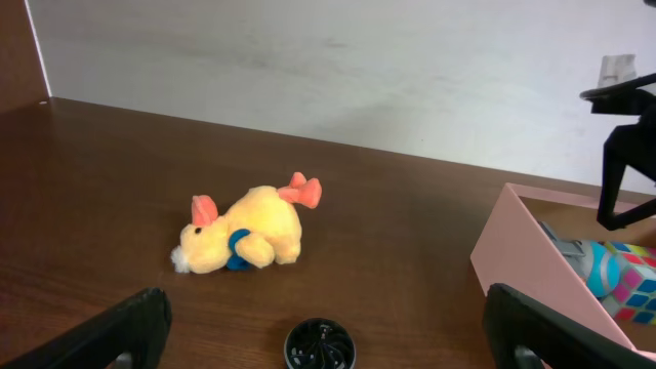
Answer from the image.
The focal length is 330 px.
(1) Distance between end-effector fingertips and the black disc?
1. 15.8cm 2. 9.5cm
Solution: 1.
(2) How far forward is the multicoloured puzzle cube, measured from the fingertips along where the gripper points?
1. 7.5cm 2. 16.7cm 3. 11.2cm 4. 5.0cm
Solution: 2.
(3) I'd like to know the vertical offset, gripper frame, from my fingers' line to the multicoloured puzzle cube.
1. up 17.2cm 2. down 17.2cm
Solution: 2.
